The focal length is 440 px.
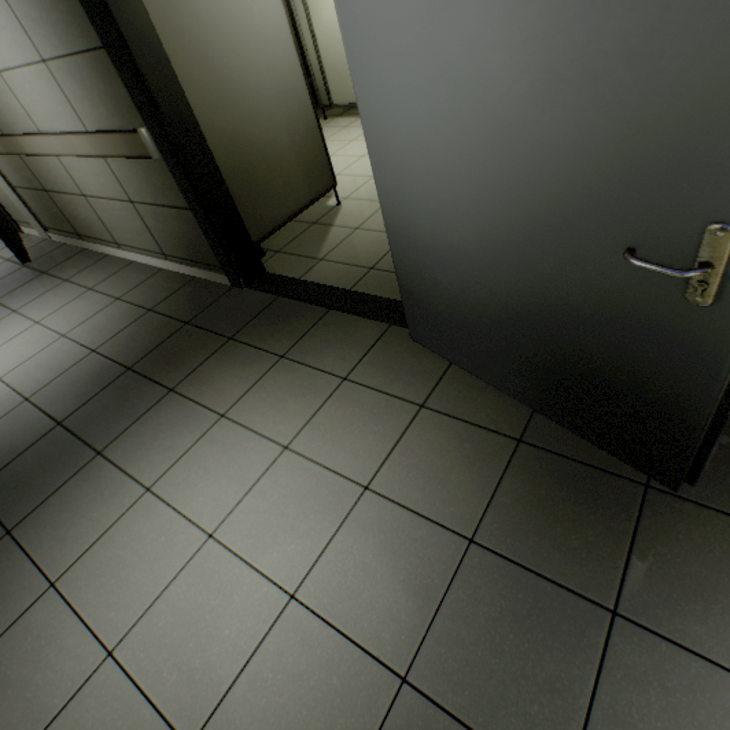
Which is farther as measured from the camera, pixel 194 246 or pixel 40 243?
pixel 40 243

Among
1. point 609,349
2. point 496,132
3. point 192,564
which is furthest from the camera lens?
point 192,564

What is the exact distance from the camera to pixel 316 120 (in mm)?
3692

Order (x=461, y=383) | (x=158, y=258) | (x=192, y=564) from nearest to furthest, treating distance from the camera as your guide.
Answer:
(x=192, y=564), (x=461, y=383), (x=158, y=258)

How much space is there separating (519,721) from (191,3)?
12.6ft

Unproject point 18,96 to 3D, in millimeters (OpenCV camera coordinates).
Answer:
(-2675, -2087, 3477)

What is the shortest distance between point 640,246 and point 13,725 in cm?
257

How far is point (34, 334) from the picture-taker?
374cm

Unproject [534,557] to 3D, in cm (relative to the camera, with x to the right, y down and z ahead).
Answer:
(61, 69, 158)

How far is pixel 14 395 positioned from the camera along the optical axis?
3147mm

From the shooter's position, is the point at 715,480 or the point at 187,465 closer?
the point at 715,480

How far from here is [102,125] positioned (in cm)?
307

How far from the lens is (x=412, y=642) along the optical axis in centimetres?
149

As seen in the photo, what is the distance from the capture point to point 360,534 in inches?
71.2

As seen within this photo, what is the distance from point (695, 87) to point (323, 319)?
2.31 metres

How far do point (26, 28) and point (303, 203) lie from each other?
79.7 inches

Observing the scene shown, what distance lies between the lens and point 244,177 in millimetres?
3306

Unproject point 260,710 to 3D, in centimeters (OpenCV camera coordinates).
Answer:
(-33, 111, 148)

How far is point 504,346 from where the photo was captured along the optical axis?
6.13 ft

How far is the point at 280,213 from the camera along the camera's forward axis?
3660 mm

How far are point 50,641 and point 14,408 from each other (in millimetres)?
1810

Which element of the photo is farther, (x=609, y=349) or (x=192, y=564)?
(x=192, y=564)

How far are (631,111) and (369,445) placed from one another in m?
1.61
